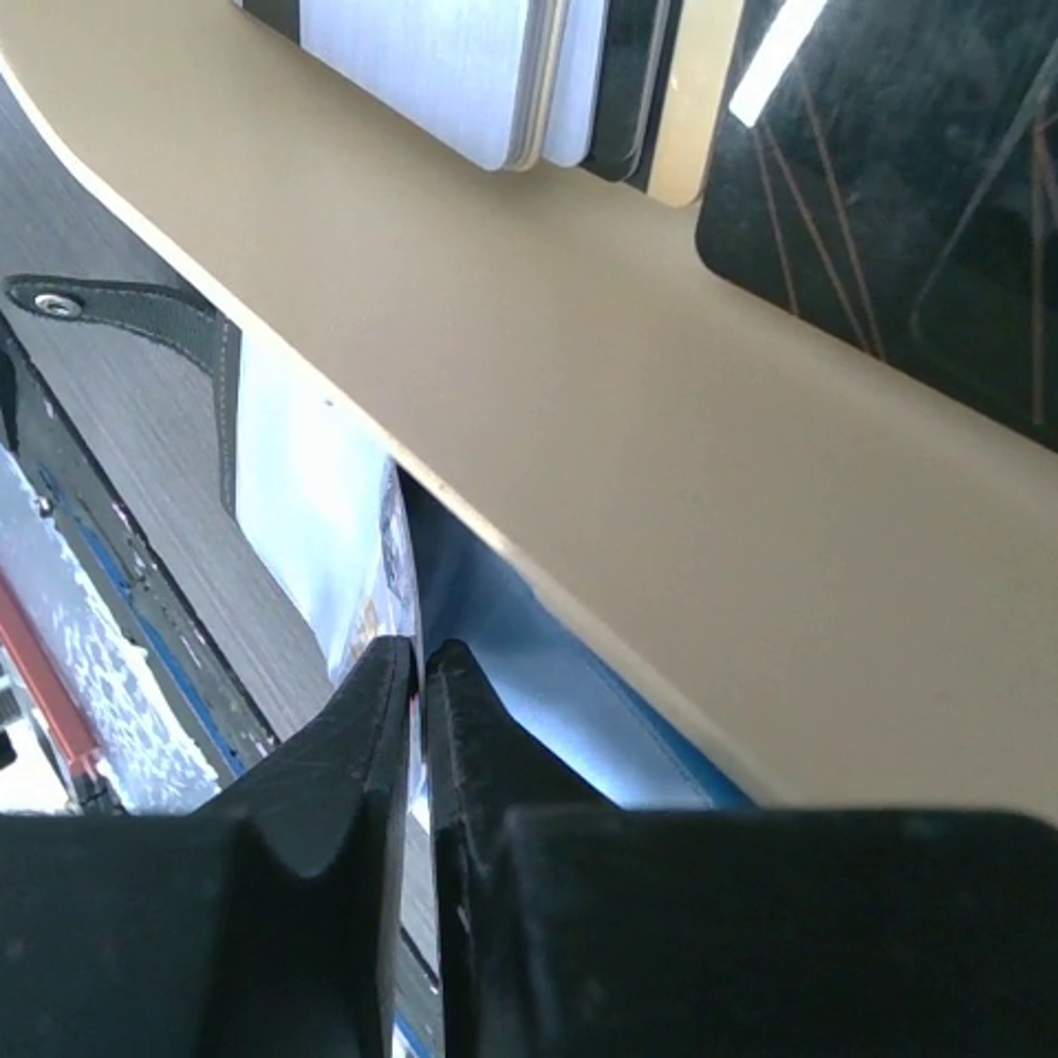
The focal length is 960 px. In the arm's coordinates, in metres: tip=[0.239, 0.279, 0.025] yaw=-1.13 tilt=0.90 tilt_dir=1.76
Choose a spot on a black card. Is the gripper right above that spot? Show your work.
Black card: pixel (1045, 192)
Where the gripper would land: (463, 627)
Offset right in the picture ≈ 0.061 m
Offset up in the picture ≈ 0.087 m
Picture right, in the arm's axes = (cos(yaw), sin(yaw)) = (cos(-1.13), sin(-1.13)) = (0.427, -0.904)
Picture up, in the arm's axes = (-sin(yaw), cos(yaw)) = (0.904, 0.427)
Move = offset right × picture right + offset up × picture up = 0.061 × (0.427, -0.904) + 0.087 × (0.904, 0.427) = (0.105, -0.018) m
Goal = tip + move = (0.239, 0.279) + (0.105, -0.018) = (0.344, 0.261) m
Length of the move = √(0.105² + (-0.018)²) = 0.107 m
Lined up (within 0.02 m)? 0.107 ≥ 0.02, so no
